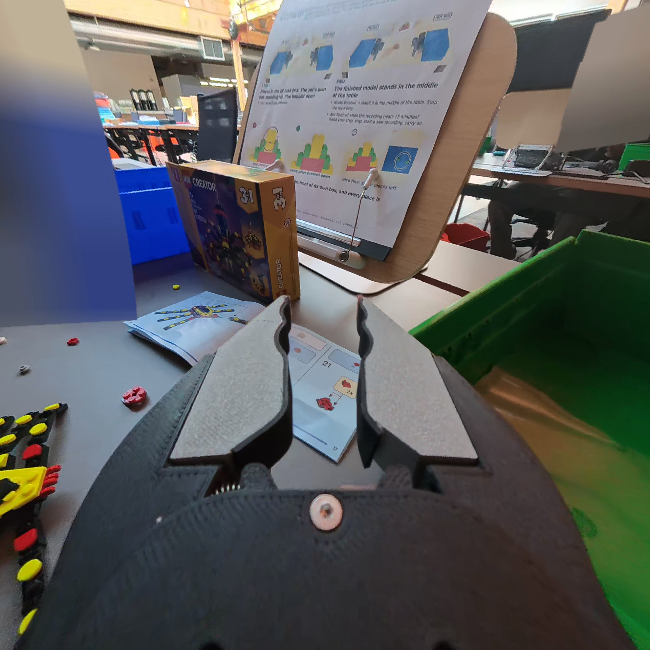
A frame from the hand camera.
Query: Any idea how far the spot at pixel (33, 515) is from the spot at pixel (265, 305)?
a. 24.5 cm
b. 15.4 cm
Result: a. 24.5 cm
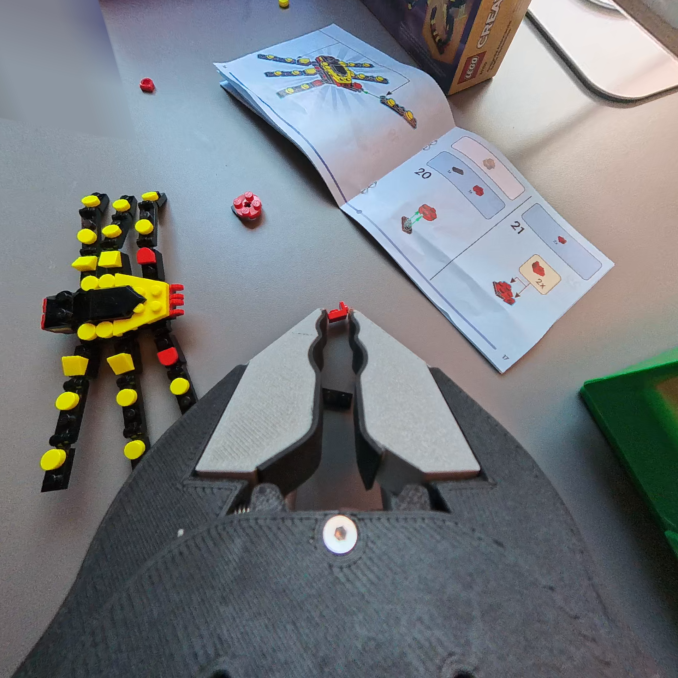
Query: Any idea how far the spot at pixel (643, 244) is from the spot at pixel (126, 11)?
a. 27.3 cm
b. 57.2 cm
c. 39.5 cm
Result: c. 39.5 cm
